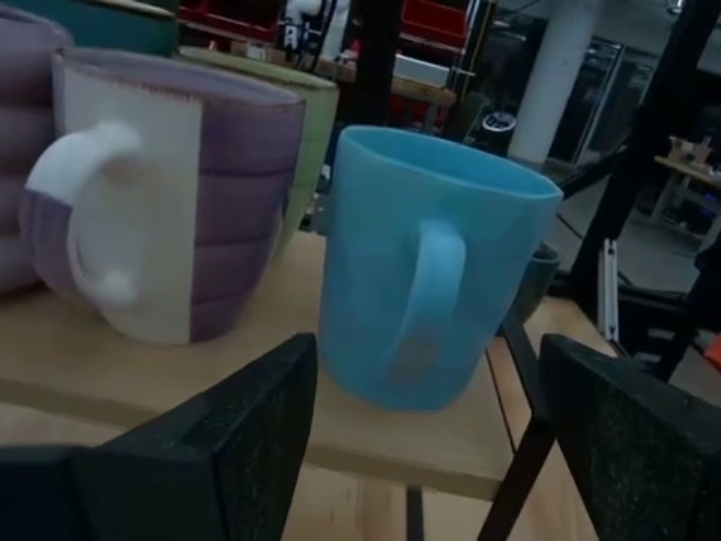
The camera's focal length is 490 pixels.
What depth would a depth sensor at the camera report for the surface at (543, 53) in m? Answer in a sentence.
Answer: The range from the camera to the surface at (543, 53) is 4.225 m.
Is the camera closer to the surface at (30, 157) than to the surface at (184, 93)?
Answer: no
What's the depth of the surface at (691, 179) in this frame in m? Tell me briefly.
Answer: The surface at (691, 179) is at a depth of 4.121 m.
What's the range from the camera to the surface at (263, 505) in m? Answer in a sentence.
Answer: The camera is separated from the surface at (263, 505) by 0.075 m.
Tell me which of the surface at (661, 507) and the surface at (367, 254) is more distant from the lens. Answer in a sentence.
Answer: In this photo, of the surface at (661, 507) and the surface at (367, 254), the more distant one is the surface at (367, 254).
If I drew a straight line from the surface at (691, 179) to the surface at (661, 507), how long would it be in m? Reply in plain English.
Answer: Straight-line distance, the surface at (691, 179) to the surface at (661, 507): 5.063 m.
